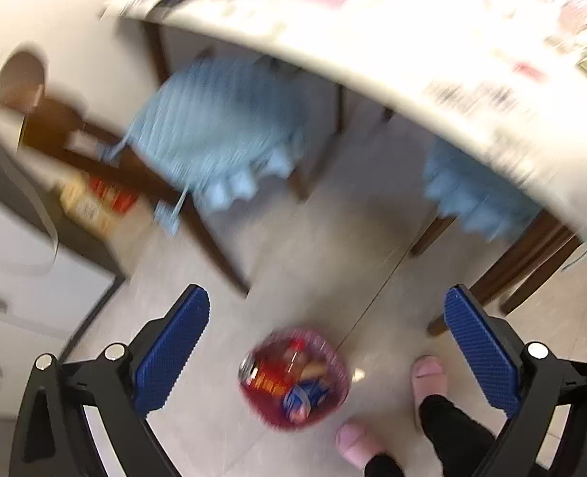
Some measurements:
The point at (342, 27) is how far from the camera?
257 mm
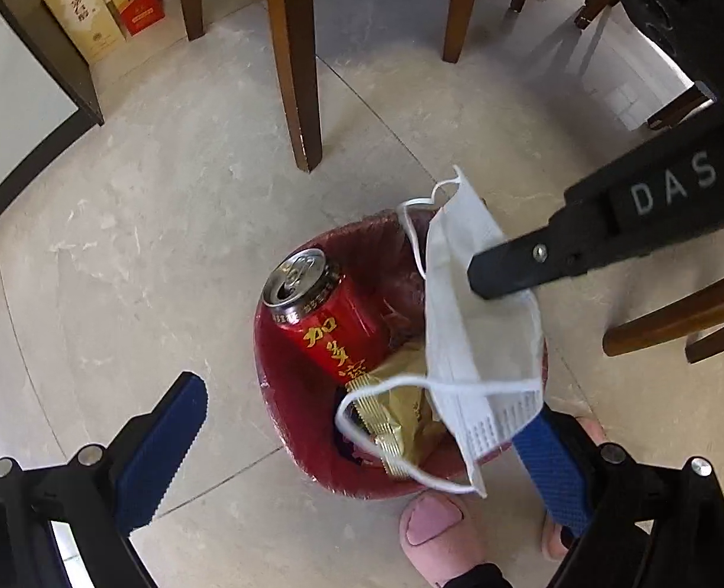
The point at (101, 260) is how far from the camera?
492 mm
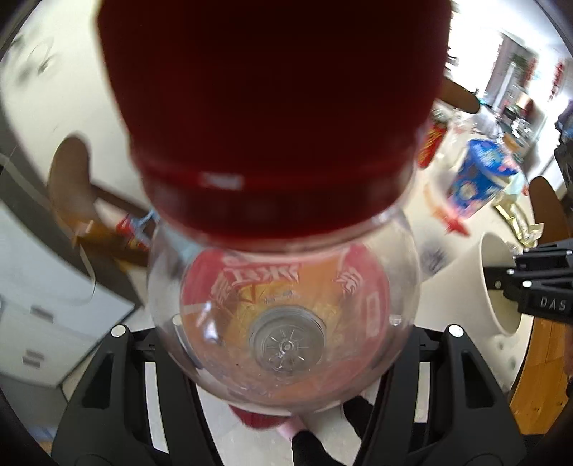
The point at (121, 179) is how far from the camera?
774 mm
